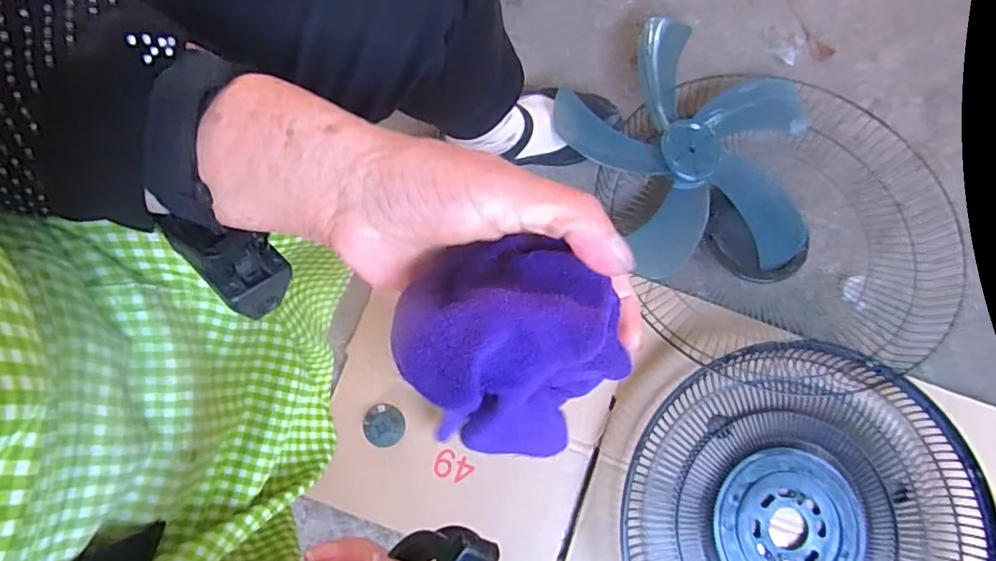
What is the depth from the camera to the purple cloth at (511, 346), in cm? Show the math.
Opposite edges: (391, 354), (629, 354)
Actual size across the line of sight ~ 9.6 cm
Size in the image = 629 - 391 = 238 px
Focal length ~ 550 px
Depth = focal length * actual size / size in the image = 550 * 9.6 / 238 = 22.2 cm
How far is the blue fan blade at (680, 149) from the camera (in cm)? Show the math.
Opposite edges: (664, 18), (664, 278)
Actual size across the line of sight ~ 32.0 cm
Size in the image = 278 - 18 = 260 px
Depth = focal length * actual size / size in the image = 550 * 32.0 / 260 = 67.7 cm
